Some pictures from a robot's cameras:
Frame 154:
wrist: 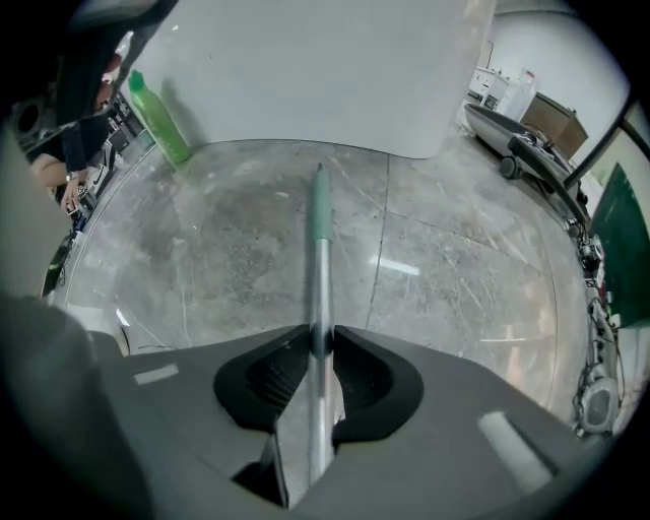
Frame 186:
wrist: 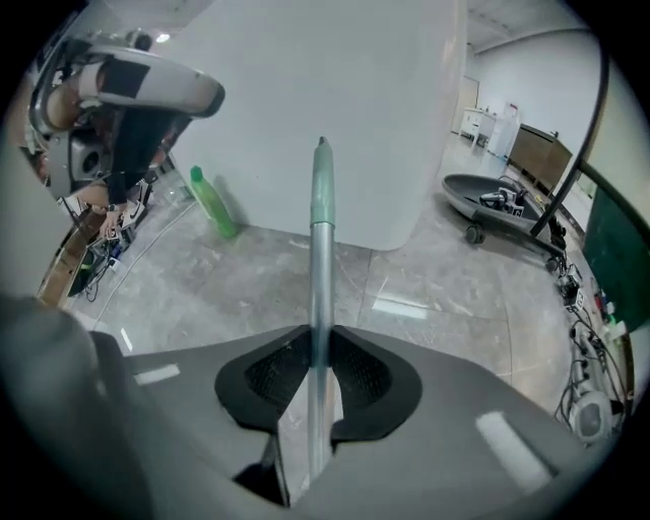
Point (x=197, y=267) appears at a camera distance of 0.411 m.
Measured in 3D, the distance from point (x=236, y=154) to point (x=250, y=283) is 0.316 m.
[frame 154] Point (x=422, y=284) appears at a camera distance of 0.138 m.
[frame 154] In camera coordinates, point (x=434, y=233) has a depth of 0.158 m.
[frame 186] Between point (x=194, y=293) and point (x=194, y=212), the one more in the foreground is point (x=194, y=293).
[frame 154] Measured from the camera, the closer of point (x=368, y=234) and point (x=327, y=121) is point (x=368, y=234).
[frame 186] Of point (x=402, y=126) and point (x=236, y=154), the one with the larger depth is point (x=236, y=154).
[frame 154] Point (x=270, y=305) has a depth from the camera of 0.136 m.
